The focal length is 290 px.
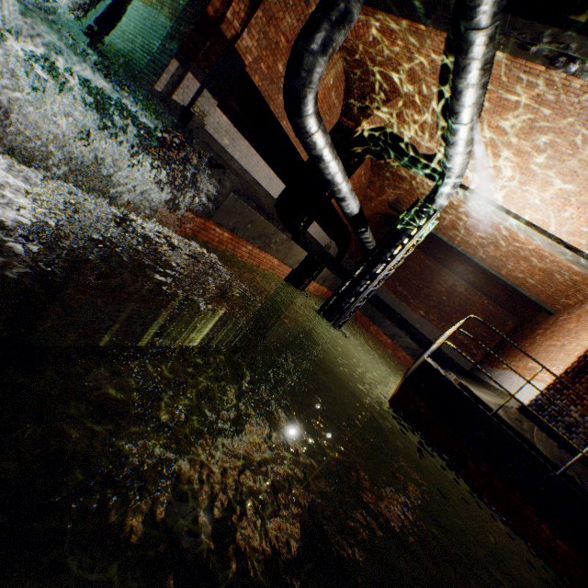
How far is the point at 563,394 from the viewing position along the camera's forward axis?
6.87m

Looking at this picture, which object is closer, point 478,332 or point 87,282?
point 87,282

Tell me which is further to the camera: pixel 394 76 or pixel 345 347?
pixel 345 347

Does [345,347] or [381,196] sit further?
[345,347]

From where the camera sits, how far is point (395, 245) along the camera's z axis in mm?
8742

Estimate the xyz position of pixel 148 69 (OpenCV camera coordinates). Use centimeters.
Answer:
(-298, -459, 601)

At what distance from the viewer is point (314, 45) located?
4605 millimetres

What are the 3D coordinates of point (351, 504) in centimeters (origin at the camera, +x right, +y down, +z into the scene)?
(122, 447, 624)

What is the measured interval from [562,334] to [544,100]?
273 inches

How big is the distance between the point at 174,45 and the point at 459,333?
17471 mm

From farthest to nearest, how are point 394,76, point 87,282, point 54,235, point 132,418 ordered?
1. point 394,76
2. point 132,418
3. point 87,282
4. point 54,235

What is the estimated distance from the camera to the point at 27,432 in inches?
183

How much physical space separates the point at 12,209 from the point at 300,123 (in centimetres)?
463

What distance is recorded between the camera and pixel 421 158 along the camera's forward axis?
9055 mm

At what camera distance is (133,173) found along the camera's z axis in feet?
14.6

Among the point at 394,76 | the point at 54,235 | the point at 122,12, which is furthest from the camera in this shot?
the point at 122,12

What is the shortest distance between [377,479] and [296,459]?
299cm

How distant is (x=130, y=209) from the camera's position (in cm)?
470

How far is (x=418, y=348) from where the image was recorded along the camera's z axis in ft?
49.9

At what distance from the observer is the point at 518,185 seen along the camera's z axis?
7.21 m

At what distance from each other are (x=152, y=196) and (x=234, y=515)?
6.31 m

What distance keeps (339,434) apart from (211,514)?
6.07m

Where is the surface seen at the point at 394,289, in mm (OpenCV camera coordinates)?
(6288, -258, 18375)
